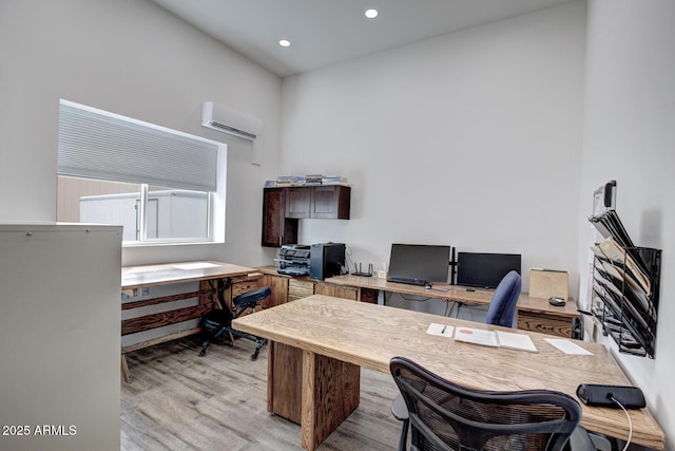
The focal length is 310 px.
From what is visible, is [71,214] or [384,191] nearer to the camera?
[71,214]

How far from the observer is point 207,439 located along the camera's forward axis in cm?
208

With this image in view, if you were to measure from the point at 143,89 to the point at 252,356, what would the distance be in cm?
313

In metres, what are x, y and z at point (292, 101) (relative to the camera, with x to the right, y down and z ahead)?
(-0.72, -1.99, 5.05)

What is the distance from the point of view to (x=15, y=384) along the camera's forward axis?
1.25 m

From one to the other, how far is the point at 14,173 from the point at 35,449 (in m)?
2.33

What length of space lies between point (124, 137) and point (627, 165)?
167 inches

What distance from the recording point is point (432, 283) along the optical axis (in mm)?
3617

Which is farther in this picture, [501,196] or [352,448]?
[501,196]

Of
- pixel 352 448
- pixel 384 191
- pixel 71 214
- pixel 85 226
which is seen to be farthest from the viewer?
pixel 384 191

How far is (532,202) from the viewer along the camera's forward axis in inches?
132

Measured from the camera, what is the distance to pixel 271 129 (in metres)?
5.02

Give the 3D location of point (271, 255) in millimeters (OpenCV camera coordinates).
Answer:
(-1085, 486, 5152)

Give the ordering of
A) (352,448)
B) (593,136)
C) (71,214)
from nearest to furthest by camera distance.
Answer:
(352,448)
(593,136)
(71,214)

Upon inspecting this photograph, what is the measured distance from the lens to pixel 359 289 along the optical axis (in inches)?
145

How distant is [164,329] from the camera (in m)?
3.79

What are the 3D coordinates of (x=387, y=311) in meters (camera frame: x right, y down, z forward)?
(0.37, 0.63, 2.29)

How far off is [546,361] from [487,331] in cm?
42

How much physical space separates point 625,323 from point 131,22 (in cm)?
465

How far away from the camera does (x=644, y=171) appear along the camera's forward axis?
138 cm

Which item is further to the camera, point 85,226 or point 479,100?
point 479,100

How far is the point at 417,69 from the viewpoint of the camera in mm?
4020

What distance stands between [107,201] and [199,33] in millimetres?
2343
